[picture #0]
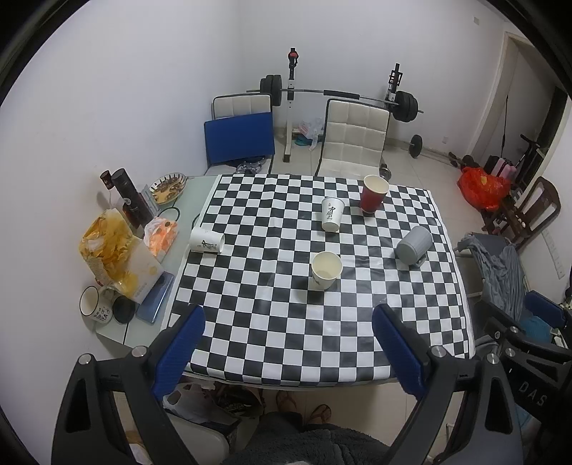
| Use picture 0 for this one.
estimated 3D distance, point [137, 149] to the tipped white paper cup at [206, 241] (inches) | 19.2 |
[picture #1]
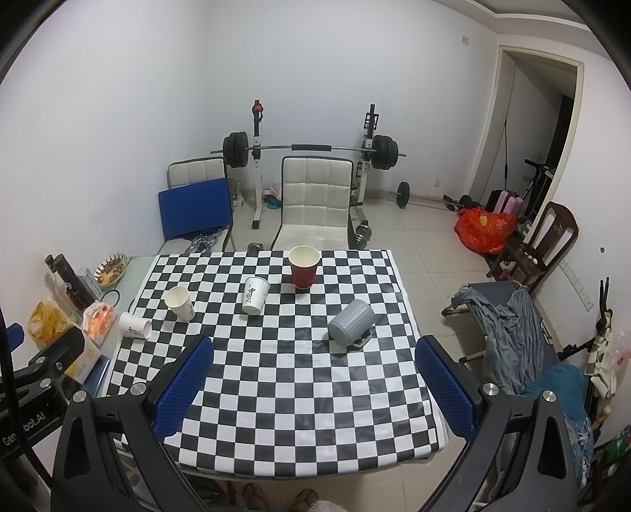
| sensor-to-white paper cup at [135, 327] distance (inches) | 20.5 |
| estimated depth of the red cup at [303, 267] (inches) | 25.7 |
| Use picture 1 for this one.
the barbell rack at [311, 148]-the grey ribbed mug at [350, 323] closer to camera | grey ribbed mug |
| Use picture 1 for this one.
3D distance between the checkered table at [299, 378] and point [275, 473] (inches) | 9.5 |
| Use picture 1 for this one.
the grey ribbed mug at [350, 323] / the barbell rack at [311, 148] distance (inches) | 67.5 |
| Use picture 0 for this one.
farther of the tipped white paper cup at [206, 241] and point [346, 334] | tipped white paper cup at [206, 241] |
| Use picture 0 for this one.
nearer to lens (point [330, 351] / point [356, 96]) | point [330, 351] |
